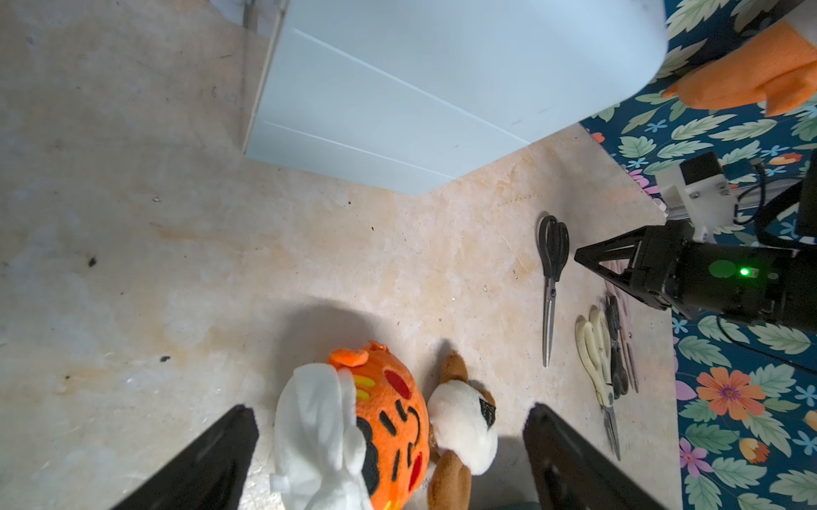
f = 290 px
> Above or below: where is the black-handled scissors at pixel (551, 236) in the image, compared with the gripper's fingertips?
above
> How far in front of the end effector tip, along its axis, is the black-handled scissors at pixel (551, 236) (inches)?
10.8 in
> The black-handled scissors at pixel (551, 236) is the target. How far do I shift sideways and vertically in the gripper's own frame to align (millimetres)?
right by 201 mm and down by 56 mm
